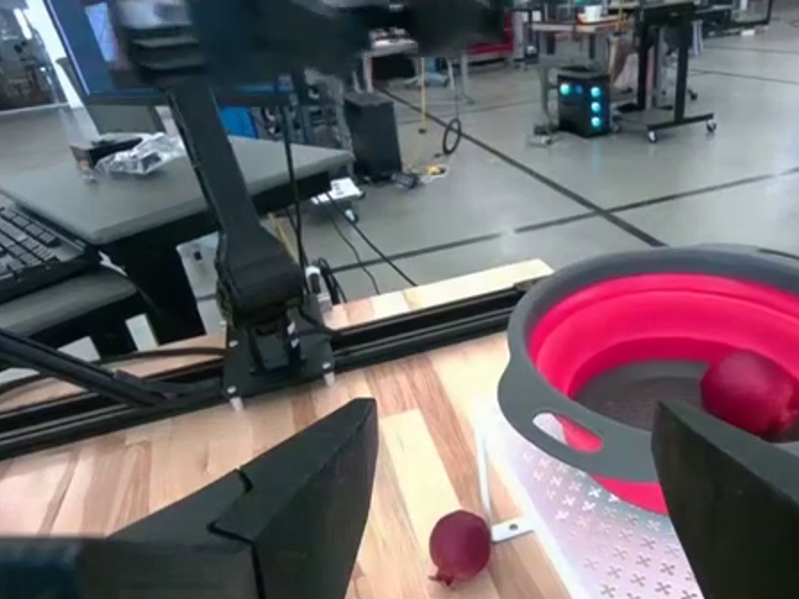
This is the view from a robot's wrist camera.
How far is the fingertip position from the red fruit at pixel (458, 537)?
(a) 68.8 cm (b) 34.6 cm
(b) 34.6 cm

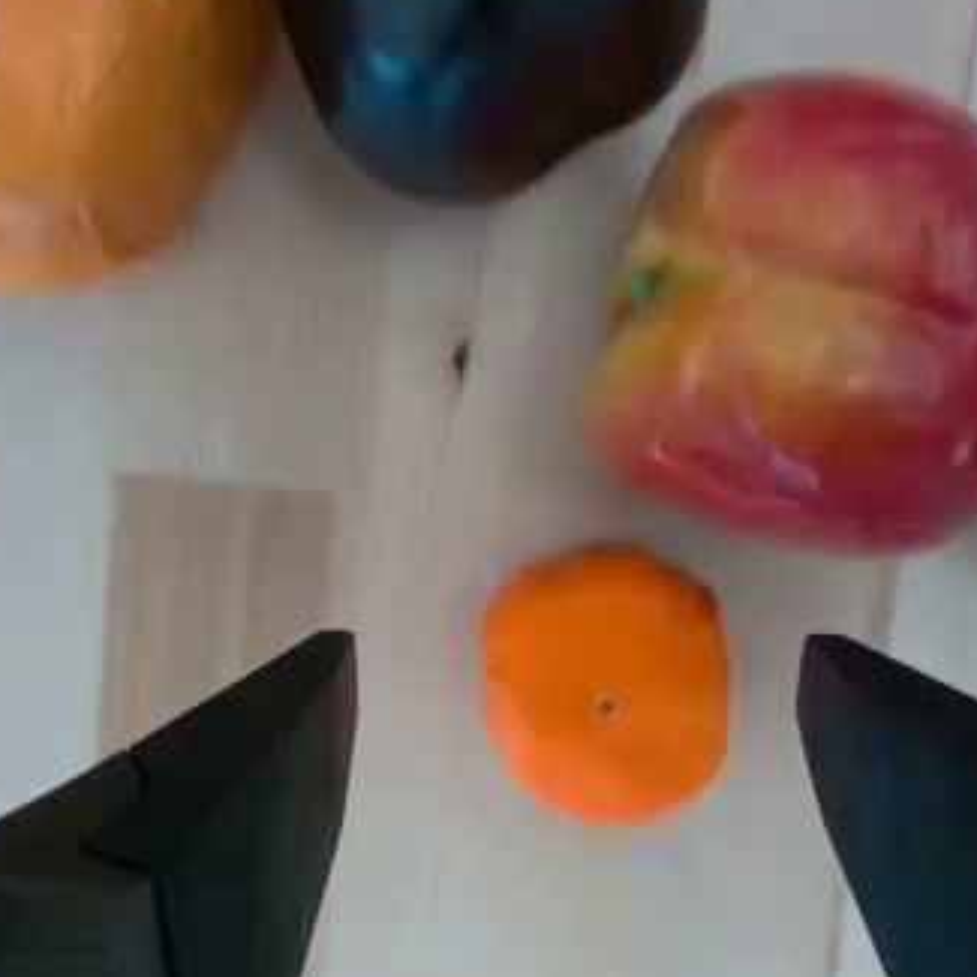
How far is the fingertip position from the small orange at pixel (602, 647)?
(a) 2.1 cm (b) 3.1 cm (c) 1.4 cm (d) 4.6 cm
(b) 3.1 cm

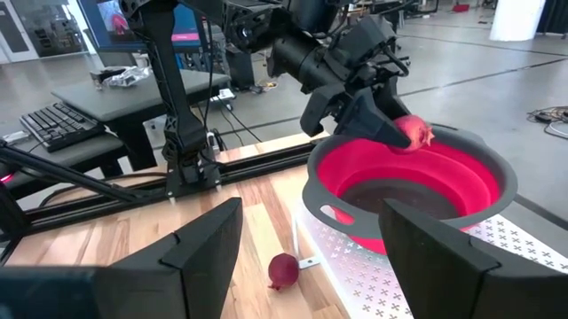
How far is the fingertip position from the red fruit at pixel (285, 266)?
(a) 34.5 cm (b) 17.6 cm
(a) 34.5 cm

